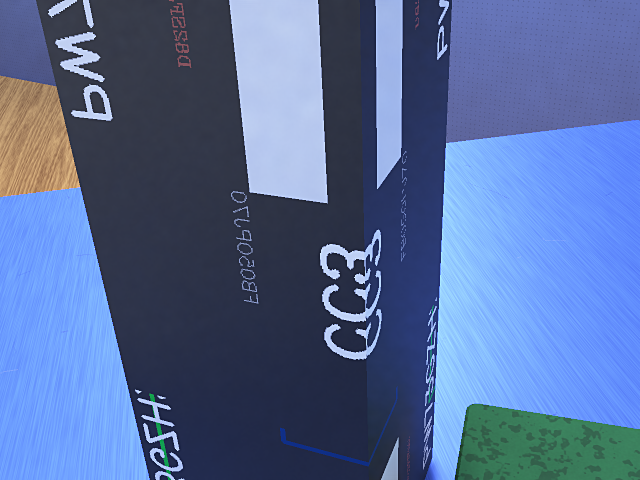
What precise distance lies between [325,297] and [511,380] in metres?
0.170

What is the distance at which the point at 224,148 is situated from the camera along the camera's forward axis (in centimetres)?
14.4

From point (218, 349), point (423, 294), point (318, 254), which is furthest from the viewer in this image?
point (423, 294)

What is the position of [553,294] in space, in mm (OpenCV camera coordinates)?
(112, 26, 348)

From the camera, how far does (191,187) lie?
0.152 meters

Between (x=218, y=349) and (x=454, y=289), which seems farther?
(x=454, y=289)

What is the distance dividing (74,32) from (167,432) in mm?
108

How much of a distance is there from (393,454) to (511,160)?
32.1 centimetres

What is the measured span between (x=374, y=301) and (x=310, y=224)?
0.024 meters

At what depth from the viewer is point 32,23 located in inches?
129.92

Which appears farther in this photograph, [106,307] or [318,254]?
[106,307]

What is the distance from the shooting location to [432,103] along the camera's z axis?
0.179m

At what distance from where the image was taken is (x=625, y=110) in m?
2.108

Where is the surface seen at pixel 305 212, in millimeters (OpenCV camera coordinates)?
(-3, -5, 144)

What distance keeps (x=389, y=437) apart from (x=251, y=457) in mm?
36

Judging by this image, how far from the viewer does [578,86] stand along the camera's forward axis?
214.8cm

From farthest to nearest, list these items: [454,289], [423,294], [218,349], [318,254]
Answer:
[454,289], [423,294], [218,349], [318,254]

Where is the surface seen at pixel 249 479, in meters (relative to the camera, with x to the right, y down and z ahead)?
(-0.019, 0.064, 0.194)

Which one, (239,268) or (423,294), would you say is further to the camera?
(423,294)

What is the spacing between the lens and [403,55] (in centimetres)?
14.9

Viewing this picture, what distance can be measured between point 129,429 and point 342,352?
6.14 inches

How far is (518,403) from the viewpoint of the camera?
0.286 meters

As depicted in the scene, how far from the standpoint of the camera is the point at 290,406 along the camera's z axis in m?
0.174
